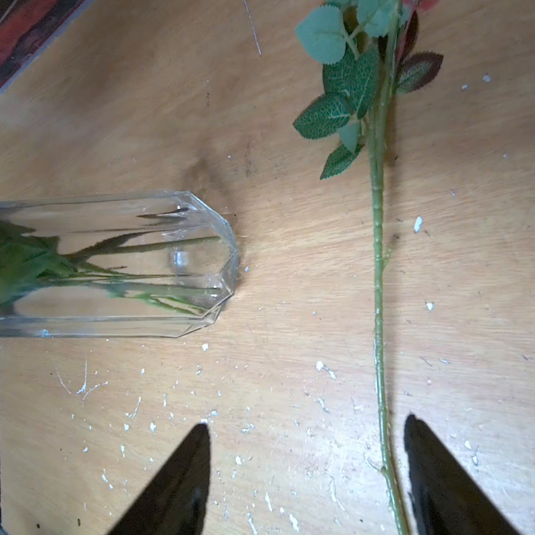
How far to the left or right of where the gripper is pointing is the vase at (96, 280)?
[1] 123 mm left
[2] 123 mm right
1
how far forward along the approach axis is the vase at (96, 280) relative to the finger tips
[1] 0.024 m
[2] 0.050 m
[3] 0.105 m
3
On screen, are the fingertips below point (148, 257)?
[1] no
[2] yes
2
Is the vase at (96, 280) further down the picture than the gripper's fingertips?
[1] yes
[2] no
2
